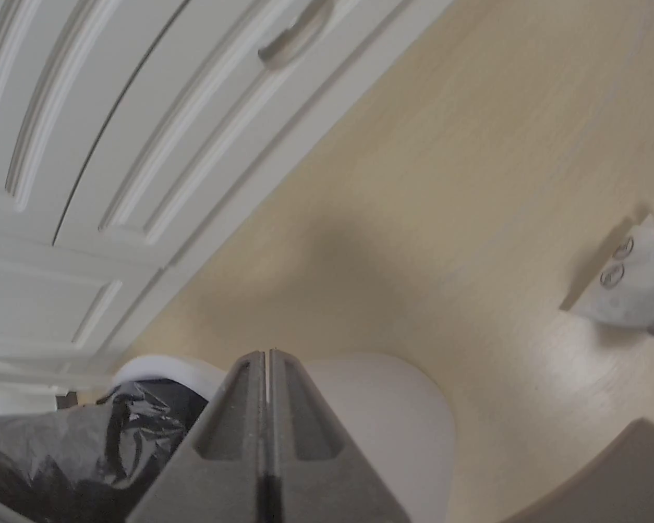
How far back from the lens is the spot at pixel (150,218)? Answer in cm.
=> Around 30.7 cm.
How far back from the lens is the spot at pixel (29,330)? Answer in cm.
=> Around 32.0 cm.
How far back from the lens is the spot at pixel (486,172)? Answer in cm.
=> Around 27.1 cm.
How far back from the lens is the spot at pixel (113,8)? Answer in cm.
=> Around 10.7 cm.
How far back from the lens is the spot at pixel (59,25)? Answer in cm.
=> Around 8.8 cm.
